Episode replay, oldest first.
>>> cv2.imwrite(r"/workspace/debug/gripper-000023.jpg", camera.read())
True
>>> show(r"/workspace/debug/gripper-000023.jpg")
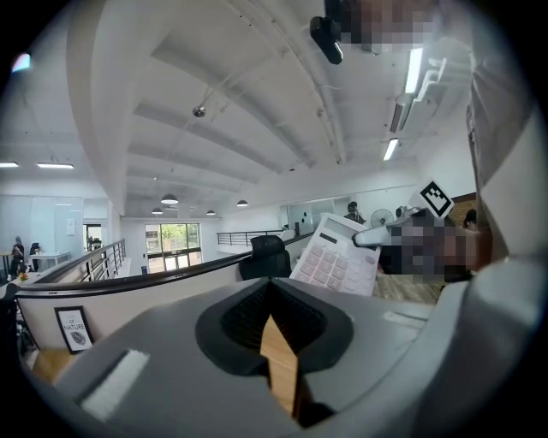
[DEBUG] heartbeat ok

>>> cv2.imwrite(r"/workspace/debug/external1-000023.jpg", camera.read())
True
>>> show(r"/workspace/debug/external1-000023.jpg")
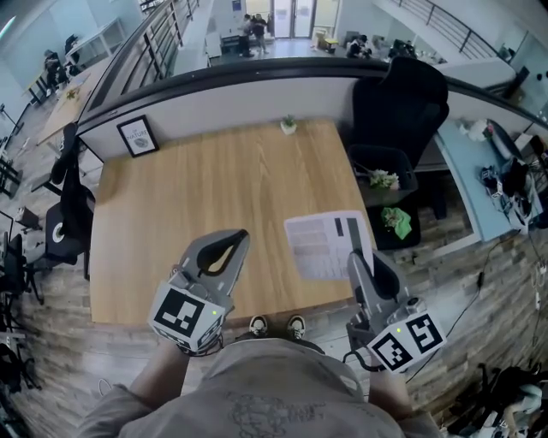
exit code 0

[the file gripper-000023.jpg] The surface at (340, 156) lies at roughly 3.9 m from the camera.
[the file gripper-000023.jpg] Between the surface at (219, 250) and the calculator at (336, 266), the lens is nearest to the calculator at (336, 266).
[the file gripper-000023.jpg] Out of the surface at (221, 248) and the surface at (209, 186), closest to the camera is the surface at (209, 186).
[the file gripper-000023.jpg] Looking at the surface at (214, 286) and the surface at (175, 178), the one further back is the surface at (175, 178).
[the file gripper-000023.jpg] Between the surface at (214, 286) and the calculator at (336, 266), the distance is 0.8 m.
